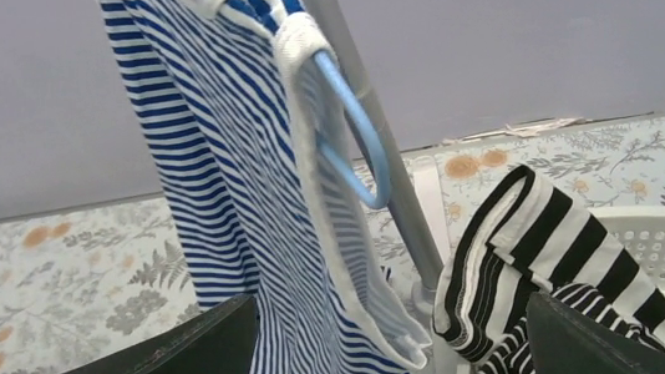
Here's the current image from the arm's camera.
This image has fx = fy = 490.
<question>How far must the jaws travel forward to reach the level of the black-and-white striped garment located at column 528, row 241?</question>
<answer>16.8 centimetres</answer>
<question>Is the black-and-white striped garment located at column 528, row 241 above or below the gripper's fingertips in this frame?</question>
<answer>above</answer>
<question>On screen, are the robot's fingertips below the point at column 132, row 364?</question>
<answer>no</answer>
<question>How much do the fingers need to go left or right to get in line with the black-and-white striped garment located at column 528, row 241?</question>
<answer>10.5 centimetres right</answer>
